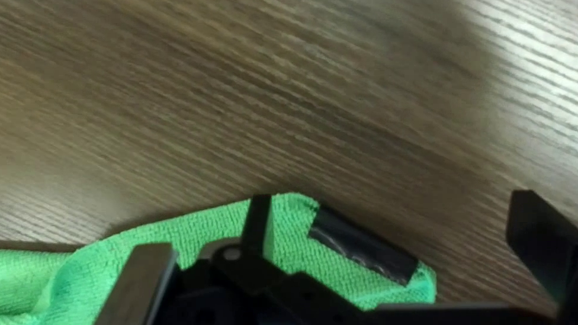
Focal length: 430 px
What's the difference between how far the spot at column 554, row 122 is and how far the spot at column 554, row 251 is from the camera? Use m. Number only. 0.055
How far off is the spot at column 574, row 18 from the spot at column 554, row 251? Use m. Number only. 0.104
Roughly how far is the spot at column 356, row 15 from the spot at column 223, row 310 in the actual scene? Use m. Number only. 0.132
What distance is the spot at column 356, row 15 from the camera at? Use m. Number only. 0.183
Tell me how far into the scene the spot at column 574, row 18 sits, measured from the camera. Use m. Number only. 0.169
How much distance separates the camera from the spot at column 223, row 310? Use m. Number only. 0.109
